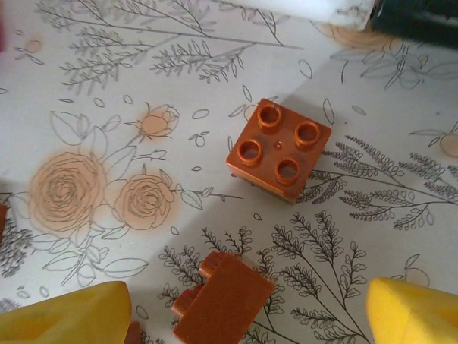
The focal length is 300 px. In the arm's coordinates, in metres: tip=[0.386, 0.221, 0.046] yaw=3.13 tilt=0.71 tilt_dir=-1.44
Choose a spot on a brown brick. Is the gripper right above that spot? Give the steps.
Brown brick: pixel (221, 307)
Spot straight below the gripper: (248, 294)
Offset right in the picture ≈ -0.009 m
Offset up in the picture ≈ -0.004 m
Picture right, in the arm's axes = (cos(yaw), sin(yaw)) = (cos(3.13), sin(3.13)) = (-1.000, 0.012)
Picture up, in the arm's axes = (-sin(yaw), cos(yaw)) = (-0.012, -1.000)
Move = offset right × picture right + offset up × picture up = -0.009 × (-1.000, 0.012) + (-0.004) × (-0.012, -1.000) = (0.009, 0.004) m
Goal = tip + move = (0.386, 0.221) + (0.009, 0.004) = (0.395, 0.225) m
Distance to move = √(0.009² + 0.004²) = 0.010 m
Lined up (within 0.02 m)? 0.010 < 0.02, so yes
